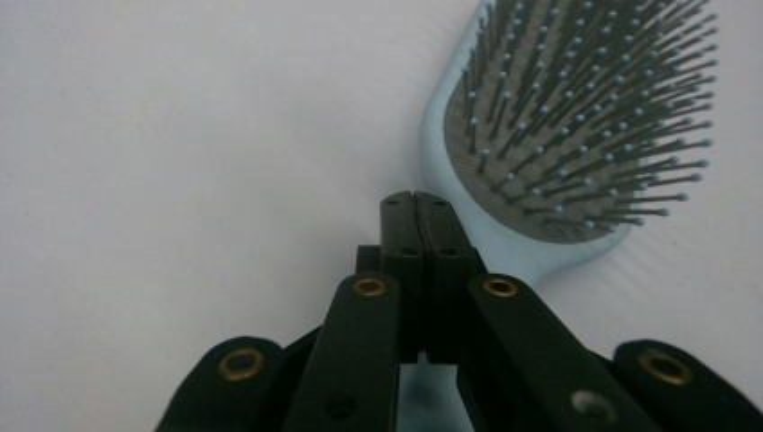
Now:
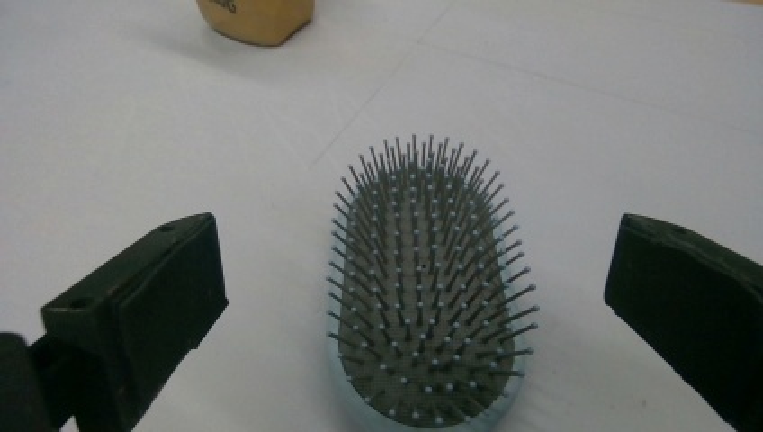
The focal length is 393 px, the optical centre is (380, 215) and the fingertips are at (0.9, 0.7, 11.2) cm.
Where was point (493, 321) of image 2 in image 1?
[638, 152]
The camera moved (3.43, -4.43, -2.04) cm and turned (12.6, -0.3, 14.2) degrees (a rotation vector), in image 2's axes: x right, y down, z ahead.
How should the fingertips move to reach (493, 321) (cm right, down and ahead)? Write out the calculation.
Same point in image 1: (638, 152)
Lens distortion: small
With the camera's turn undone = (638, 152) rotated by (-12.6, 0.3, -14.2) degrees = (621, 178)
Parallax in y = 178 − 321 = -143 px
Pixels from centre = 178 − 215 = -37 px
Depth = (focal length × move down − pixels from centre × move ahead) ÷ parallax = (393 × (-4.43) − (-37) × (-2.04)) ÷ (-143) = (-1740.99 − 75.48) ÷ (-143) = -1816.47 ÷ (-143) = 12.7 cm
Right of the camera = (x − centre x) × depth ÷ focal length = (493 − 380) × 12.7 ÷ 393 = 3.7 cm
Down from the camera = (y − centre y) × depth ÷ focal length = (321 − 215) × 12.7 ÷ 393 = 3.4 cm
From the fingertips = (right, down, depth) − fingertips = (3.7, 3.4, 12.7) − (0.9, 0.7, 11.2) = (2.8, 2.7, 1.5) cm
Between the fingers? no
